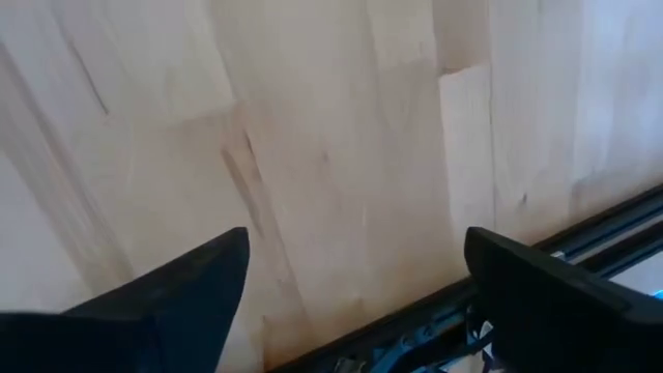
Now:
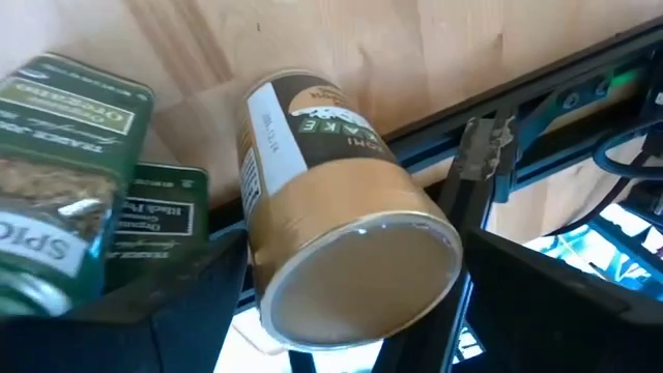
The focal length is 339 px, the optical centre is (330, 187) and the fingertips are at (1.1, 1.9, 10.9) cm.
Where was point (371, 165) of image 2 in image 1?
out of view
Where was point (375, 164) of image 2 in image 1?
out of view
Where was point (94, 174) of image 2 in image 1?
out of view
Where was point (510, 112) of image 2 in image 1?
[365, 356]
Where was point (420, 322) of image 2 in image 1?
out of view
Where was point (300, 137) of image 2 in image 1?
out of view
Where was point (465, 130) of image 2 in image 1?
[335, 368]
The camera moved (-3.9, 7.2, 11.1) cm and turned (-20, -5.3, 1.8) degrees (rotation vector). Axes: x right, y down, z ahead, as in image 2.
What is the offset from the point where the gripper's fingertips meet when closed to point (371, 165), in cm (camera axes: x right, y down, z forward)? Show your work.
In image 1: out of view, so can't triangulate
Estimated depth: about 9.3 cm
Right of the camera = (x - centre x) * depth / focal length = (371 - 330) * 9.3 / 339 = 1.1 cm
Down from the camera = (y - centre y) * depth / focal length = (165 - 187) * 9.3 / 339 = -0.6 cm
From the fingertips = (right, down, depth) - fingertips = (1.1, -0.6, 9.3) - (1.1, 1.9, 10.9) = (0.0, -2.5, -1.6) cm
Would the fingertips close on that exact spot? no
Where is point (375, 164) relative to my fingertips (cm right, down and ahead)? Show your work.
In image 1: out of view, so can't triangulate
Estimated depth: about 9.4 cm
Right of the camera = (x - centre x) * depth / focal length = (375 - 330) * 9.4 / 339 = 1.2 cm
Down from the camera = (y - centre y) * depth / focal length = (164 - 187) * 9.4 / 339 = -0.6 cm
From the fingertips = (right, down, depth) - fingertips = (1.2, -0.6, 9.4) - (1.1, 1.9, 10.9) = (0.1, -2.5, -1.5) cm
Would the fingertips close on that exact spot? no
